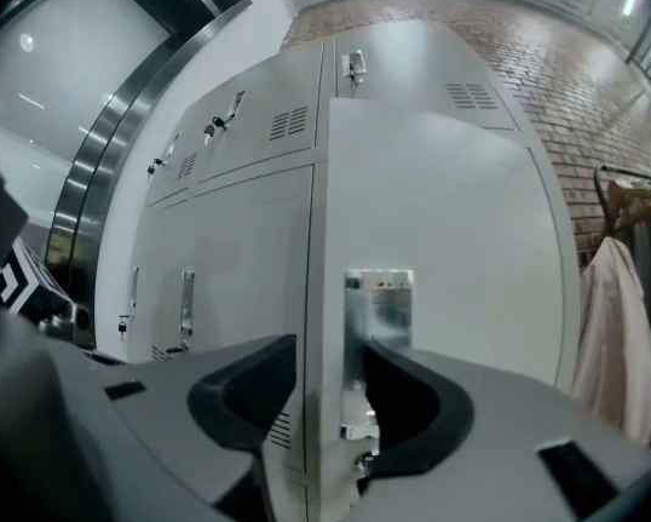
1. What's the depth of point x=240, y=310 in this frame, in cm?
22.9 centimetres or so.
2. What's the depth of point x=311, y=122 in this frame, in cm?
23.6 centimetres or so.
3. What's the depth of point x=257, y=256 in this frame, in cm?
23.0 centimetres or so.
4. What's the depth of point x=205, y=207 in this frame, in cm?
28.5 centimetres or so.
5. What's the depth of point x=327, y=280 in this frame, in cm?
19.7 centimetres or so.
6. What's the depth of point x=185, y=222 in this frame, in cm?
30.1 centimetres or so.
